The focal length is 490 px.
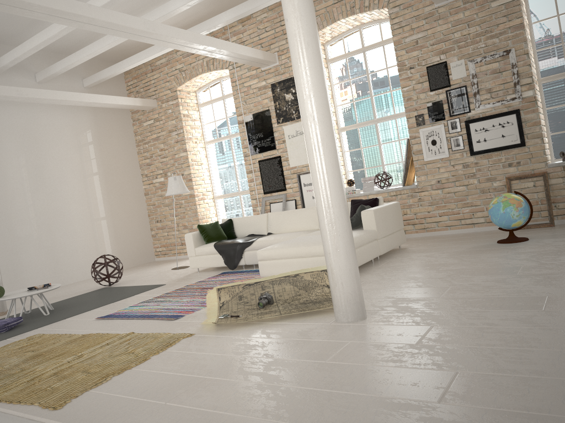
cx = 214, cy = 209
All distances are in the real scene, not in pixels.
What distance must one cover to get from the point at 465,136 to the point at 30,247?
25.3ft

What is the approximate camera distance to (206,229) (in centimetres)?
827

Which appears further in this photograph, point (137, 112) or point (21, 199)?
point (137, 112)

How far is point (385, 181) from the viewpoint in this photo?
8218 mm

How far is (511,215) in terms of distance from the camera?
5874 mm

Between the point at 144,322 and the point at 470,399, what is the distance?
3385 mm

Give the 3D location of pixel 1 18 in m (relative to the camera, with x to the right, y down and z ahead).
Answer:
(-3.59, -3.22, 8.29)

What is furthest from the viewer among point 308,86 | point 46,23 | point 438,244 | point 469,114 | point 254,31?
point 254,31

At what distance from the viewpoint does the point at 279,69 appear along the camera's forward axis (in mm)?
9184

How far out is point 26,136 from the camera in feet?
31.2

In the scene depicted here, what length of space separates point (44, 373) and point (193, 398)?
1.54 meters

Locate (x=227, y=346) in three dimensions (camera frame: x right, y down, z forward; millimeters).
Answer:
(92, 1029, 3682)

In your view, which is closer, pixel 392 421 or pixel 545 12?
pixel 392 421

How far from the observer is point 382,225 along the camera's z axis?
6394 millimetres

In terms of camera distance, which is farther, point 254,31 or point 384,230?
point 254,31

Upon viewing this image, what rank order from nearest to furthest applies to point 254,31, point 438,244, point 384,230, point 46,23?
1. point 384,230
2. point 438,244
3. point 46,23
4. point 254,31

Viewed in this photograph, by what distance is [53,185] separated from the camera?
984cm

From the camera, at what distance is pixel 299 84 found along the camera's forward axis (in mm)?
3769

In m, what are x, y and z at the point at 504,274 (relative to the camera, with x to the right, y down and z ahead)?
(2.62, 0.59, 4.46)

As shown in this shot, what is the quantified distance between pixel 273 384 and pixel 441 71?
6.44 metres

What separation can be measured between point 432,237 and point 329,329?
185 inches

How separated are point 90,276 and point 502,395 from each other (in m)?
8.96

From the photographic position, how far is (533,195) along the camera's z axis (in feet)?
22.8
